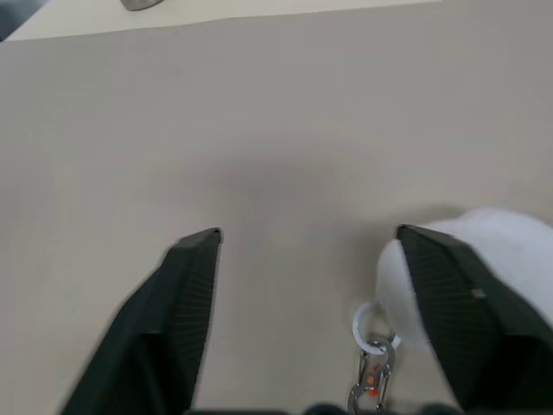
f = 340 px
So how far away from us is the spot at pixel (424,331) in this picture?
[a] 12.4 centimetres
[b] 17.4 centimetres
[c] 24.5 centimetres
[d] 8.8 centimetres
Answer: [d]
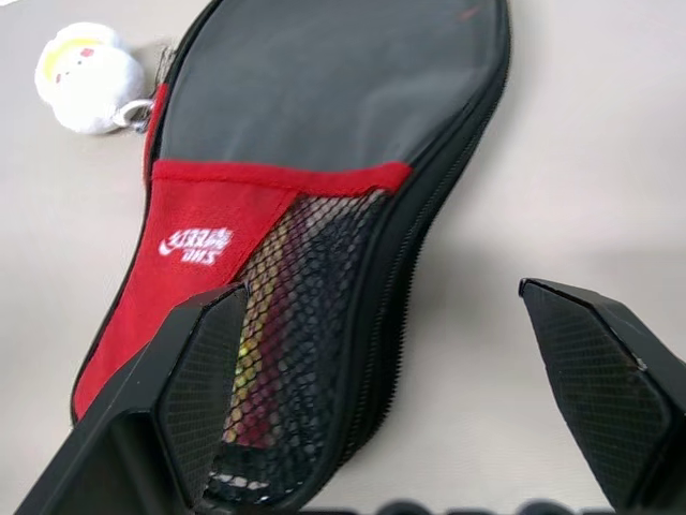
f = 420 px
So how far away from us is the spot at pixel (196,214) in this picture?
[a] 18.9 centimetres
[b] 8.8 centimetres
Answer: [a]
